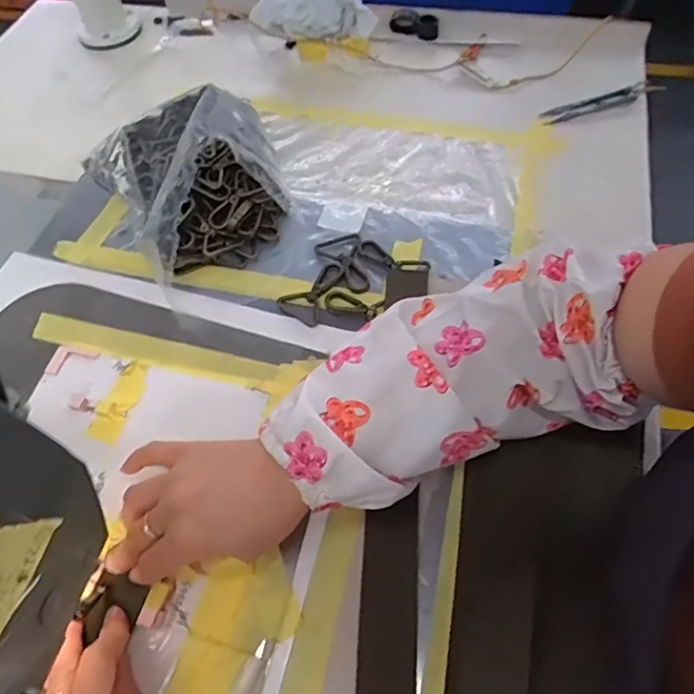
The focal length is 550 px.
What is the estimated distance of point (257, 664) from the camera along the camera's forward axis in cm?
32.7

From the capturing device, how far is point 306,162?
0.571 metres

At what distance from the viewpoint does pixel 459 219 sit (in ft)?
1.674

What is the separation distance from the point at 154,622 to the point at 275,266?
0.288 meters

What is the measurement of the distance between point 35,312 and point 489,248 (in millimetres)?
391

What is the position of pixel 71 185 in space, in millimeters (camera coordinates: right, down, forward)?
(-276, -162, 556)

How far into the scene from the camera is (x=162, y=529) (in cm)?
31.5

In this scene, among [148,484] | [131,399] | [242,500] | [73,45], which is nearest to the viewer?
[242,500]

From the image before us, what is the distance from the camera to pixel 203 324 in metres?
0.456

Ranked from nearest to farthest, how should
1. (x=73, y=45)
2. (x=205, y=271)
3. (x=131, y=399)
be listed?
(x=131, y=399) → (x=205, y=271) → (x=73, y=45)

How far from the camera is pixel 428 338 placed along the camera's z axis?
343 millimetres

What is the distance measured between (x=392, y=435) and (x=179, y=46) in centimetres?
60.6

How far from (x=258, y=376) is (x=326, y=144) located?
293 mm

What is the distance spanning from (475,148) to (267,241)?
9.25 inches

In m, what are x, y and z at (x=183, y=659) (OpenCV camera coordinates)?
(-0.098, 0.188, 0.333)

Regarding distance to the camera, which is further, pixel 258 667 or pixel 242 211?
pixel 242 211

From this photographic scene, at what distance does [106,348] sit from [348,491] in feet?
0.828

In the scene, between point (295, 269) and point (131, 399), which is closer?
point (131, 399)

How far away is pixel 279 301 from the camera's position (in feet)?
1.528

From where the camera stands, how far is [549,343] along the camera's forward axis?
0.325 metres

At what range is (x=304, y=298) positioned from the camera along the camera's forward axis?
46.4 cm

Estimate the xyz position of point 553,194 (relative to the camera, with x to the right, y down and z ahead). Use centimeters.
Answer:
(24.9, -18.3, 66.8)

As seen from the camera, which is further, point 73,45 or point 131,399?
point 73,45
